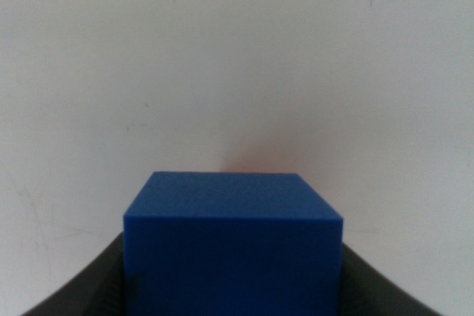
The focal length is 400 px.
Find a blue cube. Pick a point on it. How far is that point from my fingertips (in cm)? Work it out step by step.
Where the fingertips would meet: at (226, 262), depth ≈ 11.9 cm
Blue cube: at (230, 237), depth ≈ 10.5 cm
Forward = object depth − fingertip depth = 10.5 − 11.9 = -1.4 cm
Right of the fingertips ≈ 0.0 cm
Down from the fingertips ≈ -1.0 cm
Total distance = √(forward² + right² + down²) = √((-1.4)² + 0.0² + (-1.0)²) = 1.7 cm
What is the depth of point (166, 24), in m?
0.243
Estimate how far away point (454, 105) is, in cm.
23.9
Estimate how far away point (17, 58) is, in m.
0.247
